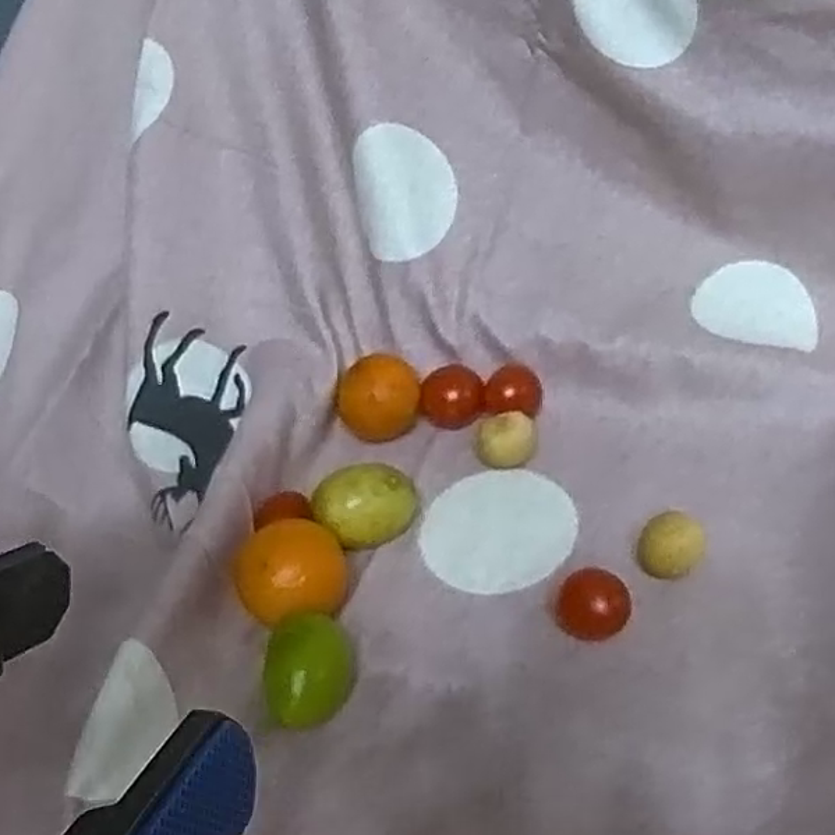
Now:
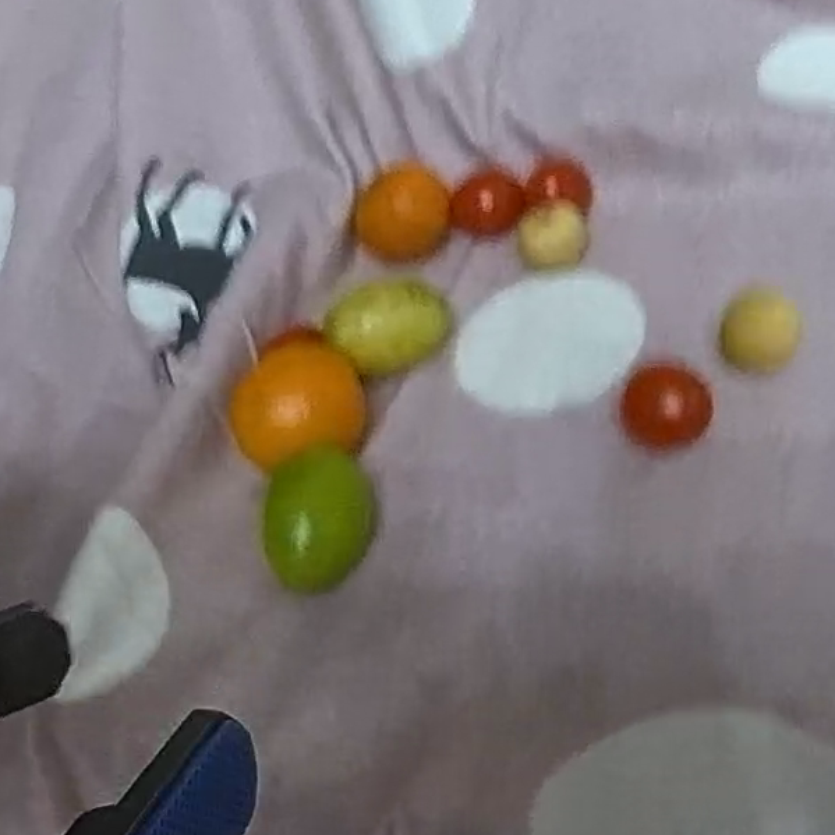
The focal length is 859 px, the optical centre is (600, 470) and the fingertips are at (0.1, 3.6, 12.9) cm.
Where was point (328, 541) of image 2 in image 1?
[317, 690]
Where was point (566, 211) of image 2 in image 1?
[521, 418]
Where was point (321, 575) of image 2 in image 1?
[310, 717]
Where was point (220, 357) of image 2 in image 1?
[222, 515]
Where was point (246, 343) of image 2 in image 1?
[244, 505]
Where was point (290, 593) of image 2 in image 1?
[284, 729]
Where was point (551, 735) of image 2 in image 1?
out of view
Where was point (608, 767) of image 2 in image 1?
out of view
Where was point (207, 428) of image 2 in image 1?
[209, 578]
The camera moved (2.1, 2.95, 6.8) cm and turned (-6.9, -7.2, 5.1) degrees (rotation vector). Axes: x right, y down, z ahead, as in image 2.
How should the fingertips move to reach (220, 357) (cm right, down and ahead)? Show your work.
Same point in image 1: (222, 515)
Lens distortion: large, but it mostly cancels out here
Corrected for the turn = (222, 515) rotated by (6.9, 7.2, -5.1) degrees = (346, 439)
Parallax in x = 346 - 220 = 126 px
Pixels from centre = 346 - 600 = -254 px
Depth = (focal length · move right - pixels from centre · move ahead) / parallax = (859 · 2.1 - (-254) · 6.8) / 126 = (1803.9 - (-1727.2)) / 126 = 3531.1 / 126 = 28.0 cm
Right of the camera ≈ -13.4 cm
Down from the camera ≈ -4.0 cm
From the fingertips = (right, down, depth) - fingertips = (-13.4, -4.0, 28.0) - (0.1, 3.6, 12.9) = (-13.5, -7.6, 15.1) cm
Between the fingers? no
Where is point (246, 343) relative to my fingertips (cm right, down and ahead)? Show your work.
Same point in image 1: (244, 505)
Lens distortion: large, but it mostly cancels out here
Corrected for the turn = (244, 505) rotated by (6.9, 7.2, -5.1) degrees = (364, 428)
Parallax in x = 364 - 246 = 118 px
Pixels from centre = 364 - 600 = -236 px
Depth = (focal length · move right - pixels from centre · move ahead) / parallax = (859 · 2.1 - (-236) · 6.8) / 118 = (1803.9 - (-1604.8)) / 118 = 3408.7 / 118 = 28.9 cm
Right of the camera ≈ -12.7 cm
Down from the camera ≈ -4.6 cm
From the fingertips = (right, down, depth) - fingertips = (-12.7, -4.6, 28.9) - (0.1, 3.6, 12.9) = (-12.8, -8.2, 16.0) cm
Between the fingers? no
